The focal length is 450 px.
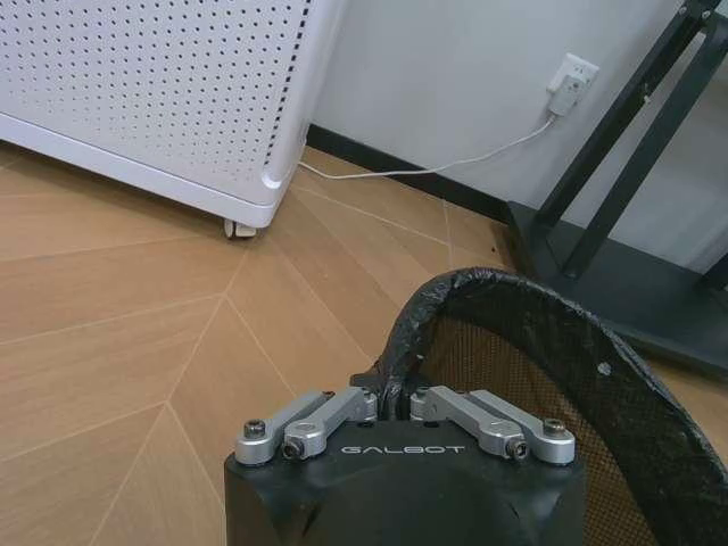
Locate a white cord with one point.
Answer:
(436, 170)

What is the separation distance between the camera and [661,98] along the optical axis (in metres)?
1.05

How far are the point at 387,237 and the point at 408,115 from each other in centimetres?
35.2

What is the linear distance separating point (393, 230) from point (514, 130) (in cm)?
42.1

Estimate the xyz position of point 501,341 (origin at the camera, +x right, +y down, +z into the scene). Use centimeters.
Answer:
(8.6, 4.0, 28.5)

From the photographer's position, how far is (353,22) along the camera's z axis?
3.308ft

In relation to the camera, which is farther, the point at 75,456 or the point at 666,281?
the point at 666,281

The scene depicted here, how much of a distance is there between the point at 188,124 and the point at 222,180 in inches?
3.57

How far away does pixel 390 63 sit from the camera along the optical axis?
1055 millimetres

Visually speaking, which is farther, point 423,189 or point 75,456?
point 423,189

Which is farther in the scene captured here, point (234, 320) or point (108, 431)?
point (234, 320)

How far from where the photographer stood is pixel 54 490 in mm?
410

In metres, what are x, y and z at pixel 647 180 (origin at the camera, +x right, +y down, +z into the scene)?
(0.738, -0.258, 1.166)

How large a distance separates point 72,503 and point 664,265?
4.578 feet

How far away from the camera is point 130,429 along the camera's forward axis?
47.6 centimetres

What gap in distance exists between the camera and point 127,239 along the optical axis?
68.9 centimetres

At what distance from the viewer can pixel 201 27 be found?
1.836ft

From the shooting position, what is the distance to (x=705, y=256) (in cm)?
128.2
